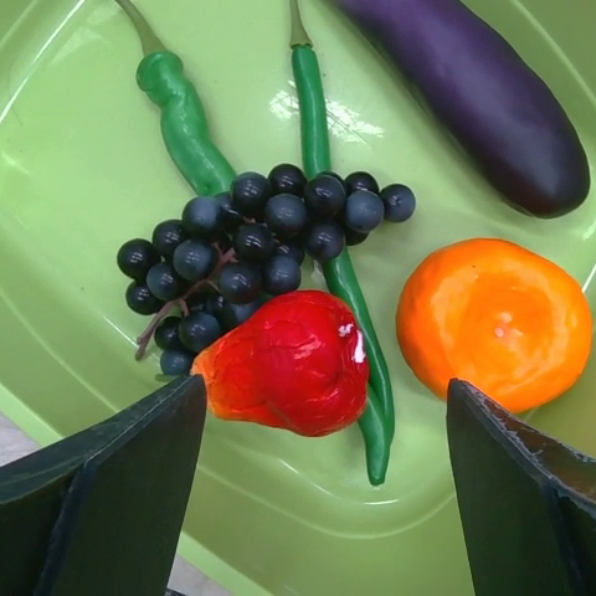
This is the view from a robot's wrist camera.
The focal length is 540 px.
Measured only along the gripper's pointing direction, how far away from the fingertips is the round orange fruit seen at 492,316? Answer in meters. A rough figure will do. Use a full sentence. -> The along-axis distance from the fingertips to the round orange fruit seen at 492,316 works out to 0.06 m.
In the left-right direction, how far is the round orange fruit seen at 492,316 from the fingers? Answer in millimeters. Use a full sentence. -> The left/right displacement of the round orange fruit seen at 492,316 relative to the tool tip is 66 mm to the right.
